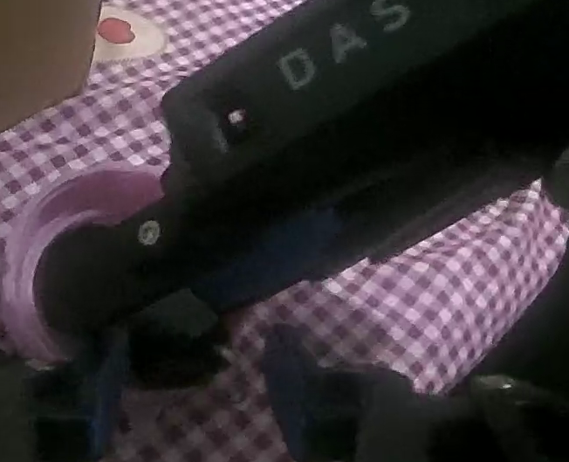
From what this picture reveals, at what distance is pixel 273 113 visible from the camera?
0.11 meters

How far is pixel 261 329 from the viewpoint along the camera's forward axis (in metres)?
0.21

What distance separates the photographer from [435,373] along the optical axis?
22.6cm

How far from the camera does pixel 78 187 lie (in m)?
0.20

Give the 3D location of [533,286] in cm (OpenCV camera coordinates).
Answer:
(10.9, 2.5, 26.9)

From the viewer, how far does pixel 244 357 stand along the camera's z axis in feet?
0.67

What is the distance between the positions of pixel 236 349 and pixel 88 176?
0.242 feet

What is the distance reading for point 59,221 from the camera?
0.669ft

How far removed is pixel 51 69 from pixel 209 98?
0.430ft

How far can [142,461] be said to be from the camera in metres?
0.18

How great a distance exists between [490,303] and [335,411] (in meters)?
0.16

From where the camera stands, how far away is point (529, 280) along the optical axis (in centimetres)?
26.8

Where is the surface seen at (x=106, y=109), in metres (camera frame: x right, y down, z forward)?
(-0.067, -0.046, 0.239)

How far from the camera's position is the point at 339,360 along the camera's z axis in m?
0.21

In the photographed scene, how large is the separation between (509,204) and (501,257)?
32 mm

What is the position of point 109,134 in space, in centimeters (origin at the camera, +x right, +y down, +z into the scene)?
(-6.5, -3.6, 23.4)

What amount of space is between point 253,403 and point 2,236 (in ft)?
0.32

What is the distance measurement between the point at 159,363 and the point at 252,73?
3.58 inches
